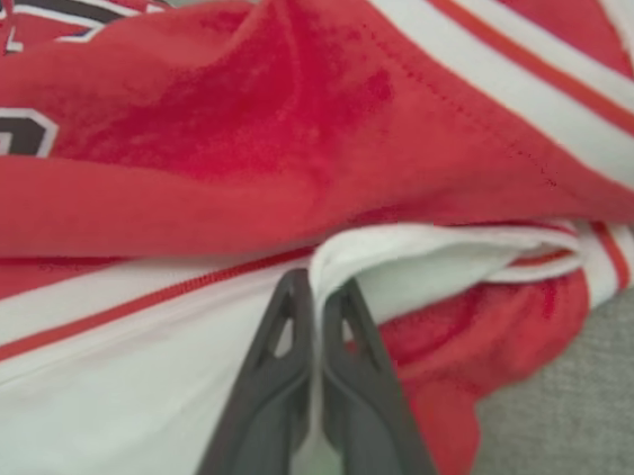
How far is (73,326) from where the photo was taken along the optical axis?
0.373ft

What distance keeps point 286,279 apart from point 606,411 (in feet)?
0.23

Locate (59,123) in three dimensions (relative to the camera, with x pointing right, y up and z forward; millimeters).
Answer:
(-56, 25, 120)

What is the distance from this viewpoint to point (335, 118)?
11.7 centimetres

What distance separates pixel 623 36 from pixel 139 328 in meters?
0.12

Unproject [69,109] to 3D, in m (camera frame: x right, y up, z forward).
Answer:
(-0.053, 0.027, 0.119)

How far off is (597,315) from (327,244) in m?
0.06

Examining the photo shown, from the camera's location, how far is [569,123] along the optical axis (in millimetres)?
102

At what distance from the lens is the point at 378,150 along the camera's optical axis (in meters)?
0.11

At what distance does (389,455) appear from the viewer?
0.07 m

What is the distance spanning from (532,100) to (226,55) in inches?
2.45

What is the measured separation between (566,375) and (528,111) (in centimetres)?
5.4

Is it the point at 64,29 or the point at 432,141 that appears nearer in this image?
the point at 432,141

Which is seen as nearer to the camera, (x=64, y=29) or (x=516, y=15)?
(x=516, y=15)

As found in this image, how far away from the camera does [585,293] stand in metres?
0.11

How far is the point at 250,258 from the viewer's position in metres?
0.12

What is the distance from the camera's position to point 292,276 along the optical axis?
4.12 inches

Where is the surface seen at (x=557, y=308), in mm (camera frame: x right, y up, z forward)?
(50, -15, 112)

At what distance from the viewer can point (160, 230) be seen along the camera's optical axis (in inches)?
4.34

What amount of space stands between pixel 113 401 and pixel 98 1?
97 mm
